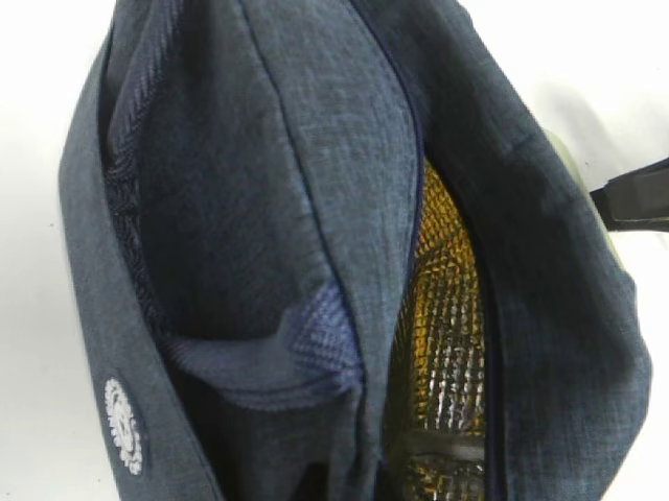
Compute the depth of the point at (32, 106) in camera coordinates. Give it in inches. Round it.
The camera is 11 in from the point at (32, 106).
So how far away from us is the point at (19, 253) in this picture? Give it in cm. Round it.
It's 26 cm away.
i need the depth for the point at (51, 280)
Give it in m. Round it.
0.26 m, roughly.
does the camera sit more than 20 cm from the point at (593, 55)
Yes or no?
yes
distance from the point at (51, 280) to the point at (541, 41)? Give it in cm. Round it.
My estimate is 35 cm.
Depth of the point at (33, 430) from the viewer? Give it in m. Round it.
0.24 m from the camera.
